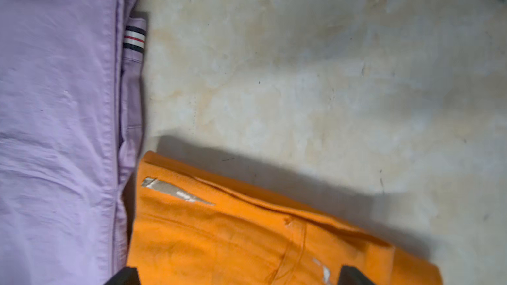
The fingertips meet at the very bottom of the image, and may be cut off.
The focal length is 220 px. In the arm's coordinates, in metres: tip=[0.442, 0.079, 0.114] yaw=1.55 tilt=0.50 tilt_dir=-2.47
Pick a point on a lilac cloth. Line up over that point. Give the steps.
Lilac cloth: at (62, 75)
Where the gripper would land: (266, 219)
Offset right in the picture: about -0.205 m
Offset up in the picture: about 0.114 m
Picture right, in the arm's axes = (cos(yaw), sin(yaw)) = (cos(1.55), sin(1.55)) = (0.021, 1.000)
Picture up, in the arm's axes = (-sin(yaw), cos(yaw)) = (-1.000, 0.021)
Move = offset right * picture right + offset up * picture up = -0.205 * (0.021, 1.000) + 0.114 * (-1.000, 0.021) = (-0.118, -0.203) m
Target = tip + move = (0.442, 0.079) + (-0.118, -0.203) = (0.324, -0.124) m
Distance to move = sqrt((-0.118)^2 + (-0.203)^2) = 0.235 m
Lined up to begin with (within 0.02 m)? 0.235 >= 0.02, so no
